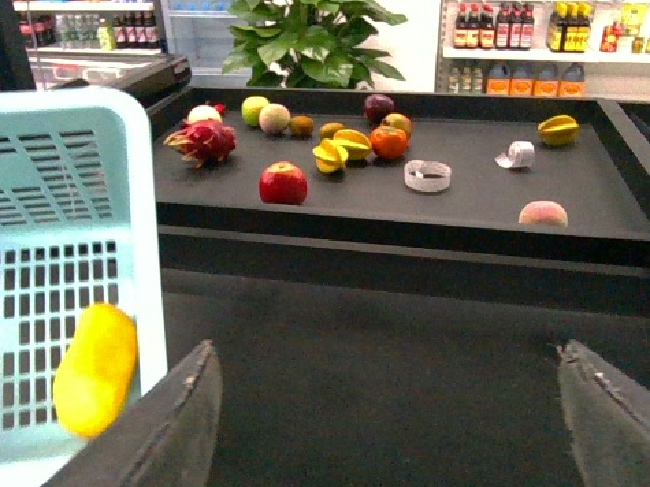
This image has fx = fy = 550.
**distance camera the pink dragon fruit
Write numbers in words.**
one hundred twenty-three centimetres

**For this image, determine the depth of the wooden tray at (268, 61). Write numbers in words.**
not visible

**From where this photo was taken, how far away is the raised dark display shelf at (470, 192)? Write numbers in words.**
one hundred thirteen centimetres

